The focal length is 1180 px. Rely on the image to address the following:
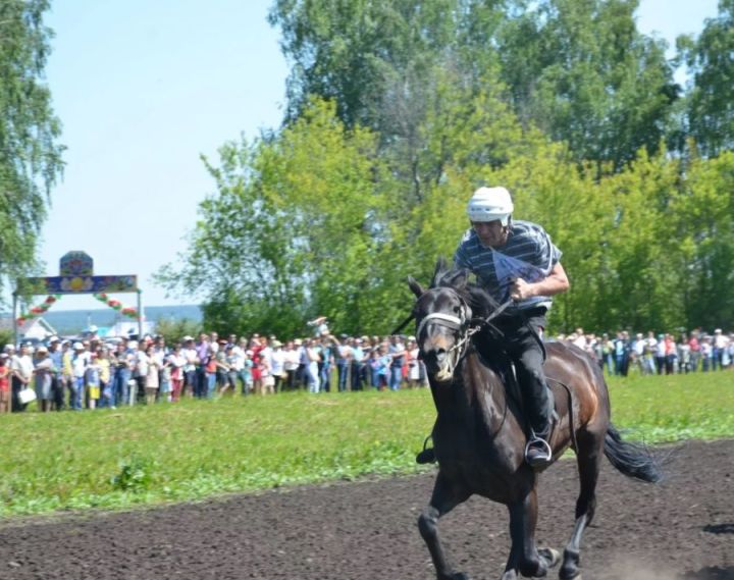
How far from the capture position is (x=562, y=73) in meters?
62.0

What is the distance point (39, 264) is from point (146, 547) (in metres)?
29.5

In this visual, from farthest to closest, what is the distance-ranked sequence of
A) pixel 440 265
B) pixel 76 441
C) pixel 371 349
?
pixel 371 349 > pixel 76 441 > pixel 440 265

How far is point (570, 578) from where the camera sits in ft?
26.6

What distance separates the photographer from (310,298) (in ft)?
148

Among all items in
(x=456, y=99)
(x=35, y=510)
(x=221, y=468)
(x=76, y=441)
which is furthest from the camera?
(x=456, y=99)

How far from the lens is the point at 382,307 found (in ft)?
147

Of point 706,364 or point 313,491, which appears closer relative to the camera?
point 313,491

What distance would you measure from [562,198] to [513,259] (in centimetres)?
4107

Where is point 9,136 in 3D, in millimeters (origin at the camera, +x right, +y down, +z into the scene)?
(-10859, -4678, 35938)

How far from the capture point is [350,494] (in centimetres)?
1198

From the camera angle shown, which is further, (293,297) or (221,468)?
(293,297)

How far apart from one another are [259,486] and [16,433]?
6957 mm

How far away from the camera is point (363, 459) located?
48.3 feet

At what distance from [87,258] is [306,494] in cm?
3524

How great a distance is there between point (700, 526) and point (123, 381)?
58.2 ft

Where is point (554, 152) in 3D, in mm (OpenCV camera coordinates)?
(8004, -5888, 50594)

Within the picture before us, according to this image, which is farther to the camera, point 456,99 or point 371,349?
point 456,99

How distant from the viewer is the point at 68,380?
2480 cm

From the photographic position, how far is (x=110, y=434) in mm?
18156

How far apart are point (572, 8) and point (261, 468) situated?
53687 millimetres

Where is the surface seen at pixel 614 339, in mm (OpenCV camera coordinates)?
(9245, 1868, 44219)

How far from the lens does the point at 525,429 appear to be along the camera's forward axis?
7.62 meters
